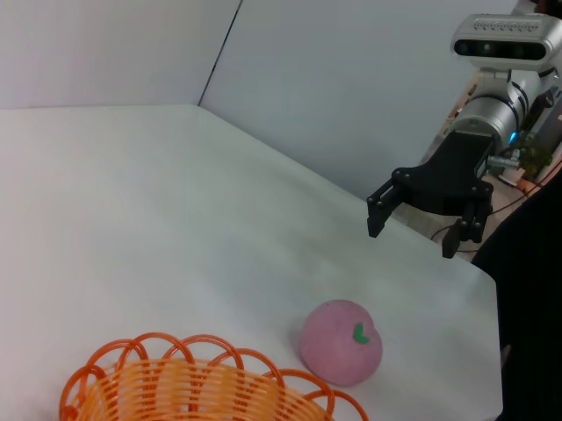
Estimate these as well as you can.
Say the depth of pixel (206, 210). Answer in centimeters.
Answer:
around 56.8 centimeters
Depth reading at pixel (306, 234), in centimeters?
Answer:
around 63.6 centimeters
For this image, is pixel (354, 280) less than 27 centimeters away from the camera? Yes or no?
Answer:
no
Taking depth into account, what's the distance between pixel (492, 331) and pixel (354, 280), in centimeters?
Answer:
around 18.6 centimeters
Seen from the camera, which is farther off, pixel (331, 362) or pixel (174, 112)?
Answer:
pixel (174, 112)
